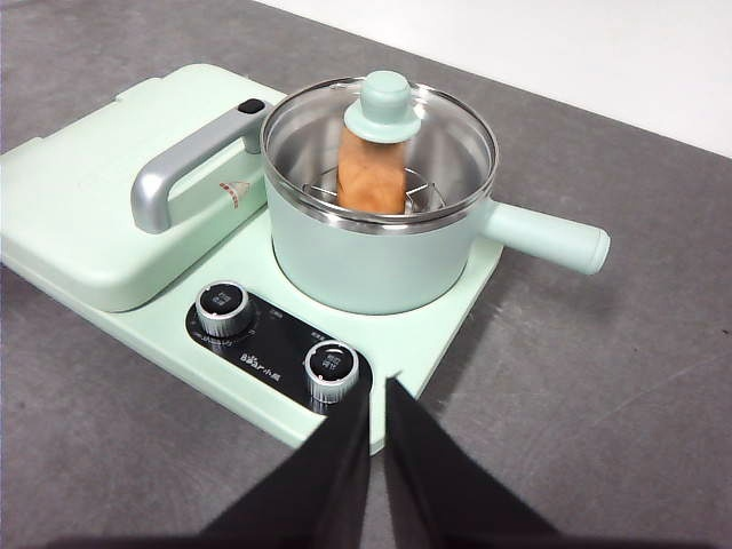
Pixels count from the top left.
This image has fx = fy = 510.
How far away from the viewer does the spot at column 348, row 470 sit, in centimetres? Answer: 8.4
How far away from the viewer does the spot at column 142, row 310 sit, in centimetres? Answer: 34.5
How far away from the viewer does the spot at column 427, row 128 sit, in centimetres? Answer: 38.5
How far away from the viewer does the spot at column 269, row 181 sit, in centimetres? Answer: 32.3
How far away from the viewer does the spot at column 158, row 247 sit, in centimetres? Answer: 34.4
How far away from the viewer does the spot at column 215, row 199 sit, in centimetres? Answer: 37.7
